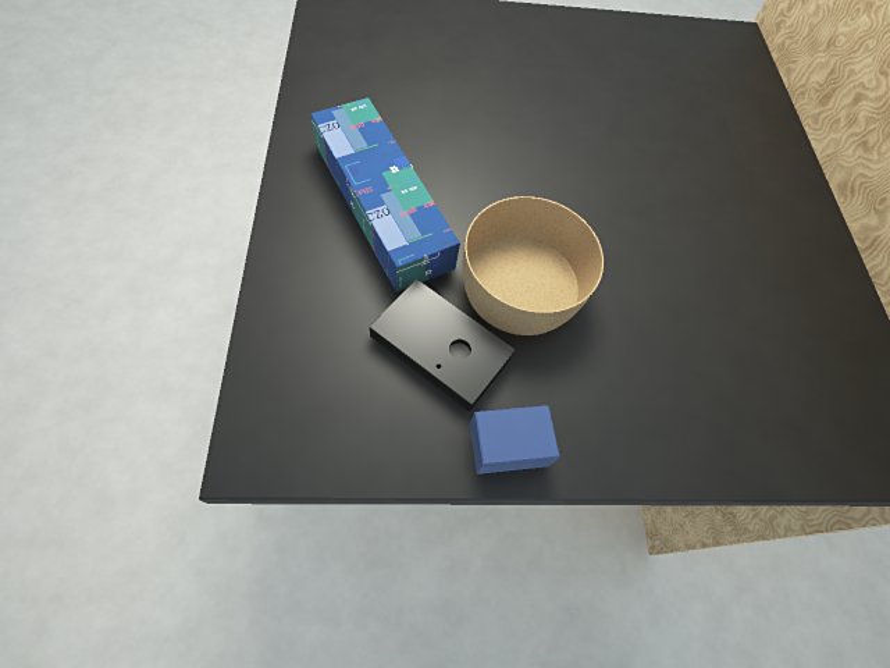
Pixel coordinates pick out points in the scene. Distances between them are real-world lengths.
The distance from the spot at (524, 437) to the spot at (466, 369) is 9 centimetres.
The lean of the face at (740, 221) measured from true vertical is 90 deg.
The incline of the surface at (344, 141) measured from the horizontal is 0 deg.
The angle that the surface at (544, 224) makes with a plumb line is 6 deg.
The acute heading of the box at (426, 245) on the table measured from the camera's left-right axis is 62 deg.
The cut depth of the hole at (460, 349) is 1 centimetre.
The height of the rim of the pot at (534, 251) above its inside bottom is 6 centimetres.
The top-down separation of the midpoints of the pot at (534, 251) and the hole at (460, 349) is 12 centimetres.
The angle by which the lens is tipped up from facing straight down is 27 deg.
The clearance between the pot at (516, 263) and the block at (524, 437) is 9 centimetres.
